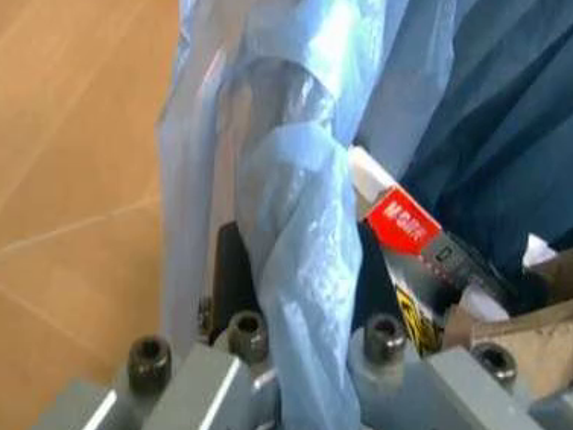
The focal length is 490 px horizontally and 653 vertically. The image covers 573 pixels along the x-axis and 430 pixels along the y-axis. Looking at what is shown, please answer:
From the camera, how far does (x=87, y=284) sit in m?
0.52

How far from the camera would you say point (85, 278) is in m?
0.52

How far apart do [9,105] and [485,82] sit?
587 mm

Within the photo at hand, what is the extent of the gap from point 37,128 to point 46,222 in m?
0.11

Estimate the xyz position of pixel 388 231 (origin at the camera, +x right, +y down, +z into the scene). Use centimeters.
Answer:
(3.9, 0.5, 19.3)

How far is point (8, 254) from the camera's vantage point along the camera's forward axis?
1.709 feet

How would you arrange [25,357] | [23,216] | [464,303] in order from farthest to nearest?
[23,216] → [25,357] → [464,303]

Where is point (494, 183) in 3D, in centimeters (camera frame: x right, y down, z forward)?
(9.6, -1.1, 23.7)

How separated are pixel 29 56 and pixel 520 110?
2.065 feet

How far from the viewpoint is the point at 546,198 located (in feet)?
0.74

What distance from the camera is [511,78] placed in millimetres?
215

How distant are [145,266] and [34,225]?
13.4 cm

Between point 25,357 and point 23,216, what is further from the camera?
point 23,216

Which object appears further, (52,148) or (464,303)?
(52,148)

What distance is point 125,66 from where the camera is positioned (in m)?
0.66

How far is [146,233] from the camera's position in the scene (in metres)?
0.56

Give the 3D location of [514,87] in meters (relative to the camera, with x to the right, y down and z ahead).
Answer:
(0.097, -0.041, 0.217)

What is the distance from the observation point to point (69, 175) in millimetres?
573

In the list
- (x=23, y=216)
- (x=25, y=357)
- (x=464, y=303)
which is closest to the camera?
(x=464, y=303)

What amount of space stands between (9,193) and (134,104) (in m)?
0.17

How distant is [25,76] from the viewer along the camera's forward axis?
2.054 feet

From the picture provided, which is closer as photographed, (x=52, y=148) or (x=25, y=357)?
(x=25, y=357)

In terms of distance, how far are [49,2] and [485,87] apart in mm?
664
